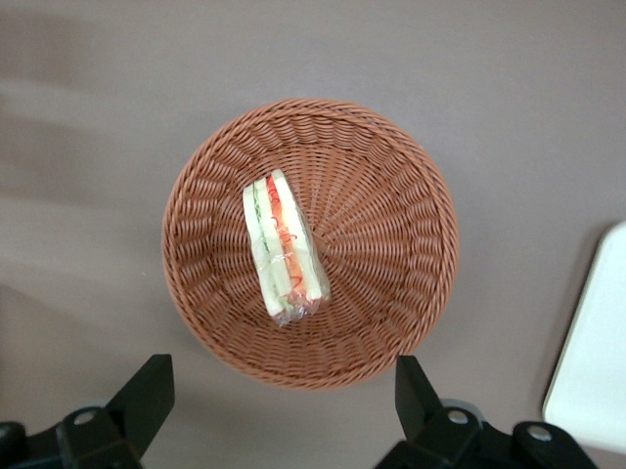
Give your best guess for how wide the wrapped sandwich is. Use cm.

5.4

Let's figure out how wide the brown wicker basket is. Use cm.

28.8

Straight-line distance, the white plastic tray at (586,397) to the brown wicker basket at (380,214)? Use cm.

33.3

